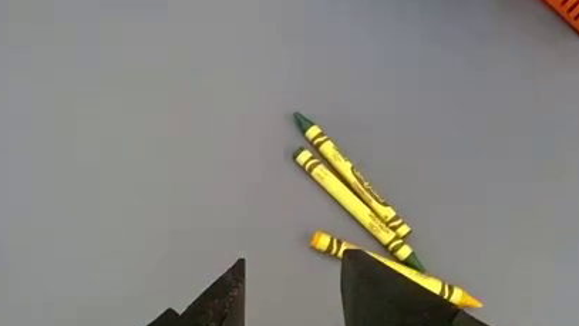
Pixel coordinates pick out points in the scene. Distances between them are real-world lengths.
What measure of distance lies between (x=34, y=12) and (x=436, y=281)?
266 millimetres

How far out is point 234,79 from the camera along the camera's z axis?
270mm

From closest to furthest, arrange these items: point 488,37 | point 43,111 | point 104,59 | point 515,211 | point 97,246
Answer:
point 97,246
point 43,111
point 104,59
point 515,211
point 488,37

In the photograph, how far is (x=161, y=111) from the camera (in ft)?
0.814

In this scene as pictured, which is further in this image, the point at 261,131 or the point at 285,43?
the point at 285,43

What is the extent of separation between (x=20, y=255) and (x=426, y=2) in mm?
302

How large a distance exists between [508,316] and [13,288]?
243 millimetres

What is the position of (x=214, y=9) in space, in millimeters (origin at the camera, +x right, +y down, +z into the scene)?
(-48, -96, 290)

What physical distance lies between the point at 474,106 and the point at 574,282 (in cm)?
11.6

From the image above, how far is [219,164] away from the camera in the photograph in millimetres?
242

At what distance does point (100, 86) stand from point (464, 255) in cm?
21.8

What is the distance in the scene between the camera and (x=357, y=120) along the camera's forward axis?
10.95 inches

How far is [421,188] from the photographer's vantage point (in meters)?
0.268

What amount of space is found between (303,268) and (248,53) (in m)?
0.133

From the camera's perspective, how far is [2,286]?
18.9 centimetres

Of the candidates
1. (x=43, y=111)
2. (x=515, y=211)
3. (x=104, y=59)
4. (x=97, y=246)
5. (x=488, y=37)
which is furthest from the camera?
(x=488, y=37)

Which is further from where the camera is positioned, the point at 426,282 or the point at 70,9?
the point at 70,9

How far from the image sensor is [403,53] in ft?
1.023

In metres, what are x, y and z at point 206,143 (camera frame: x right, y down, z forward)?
(-0.045, -0.011, 0.246)

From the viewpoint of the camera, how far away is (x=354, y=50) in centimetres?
30.2

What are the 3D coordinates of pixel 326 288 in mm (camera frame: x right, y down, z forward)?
(18, 62, 227)

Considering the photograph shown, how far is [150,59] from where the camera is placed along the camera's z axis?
10.30 inches

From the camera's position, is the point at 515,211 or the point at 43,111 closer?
the point at 43,111
